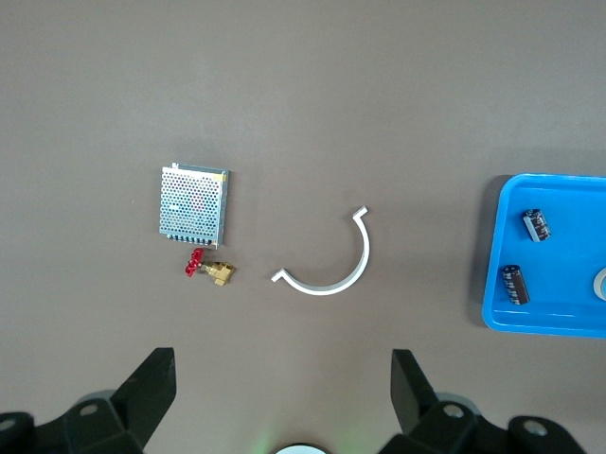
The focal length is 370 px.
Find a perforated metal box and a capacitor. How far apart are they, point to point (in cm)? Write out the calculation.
Perforated metal box: at (194, 191), depth ≈ 58.8 cm
Capacitor: at (512, 273), depth ≈ 59.1 cm
Gap in the image plane ≈ 53.1 cm
Depth gap = 59.1 − 58.8 = 0.3 cm
Total distance = √(gap in the image plane² + depth gap²) = √(53.1² + 0.3²) = 53.1 cm
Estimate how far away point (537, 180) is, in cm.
56.2
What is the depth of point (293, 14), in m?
0.564
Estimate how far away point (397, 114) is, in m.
0.584
